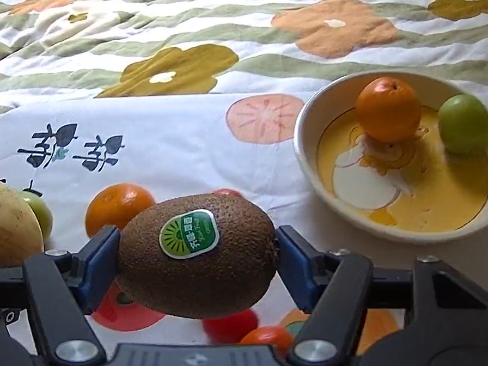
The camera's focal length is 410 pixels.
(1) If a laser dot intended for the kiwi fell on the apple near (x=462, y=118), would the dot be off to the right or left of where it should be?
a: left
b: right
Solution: b
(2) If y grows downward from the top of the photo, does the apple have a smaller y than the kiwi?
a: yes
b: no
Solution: a
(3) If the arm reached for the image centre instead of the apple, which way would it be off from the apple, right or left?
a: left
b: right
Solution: a
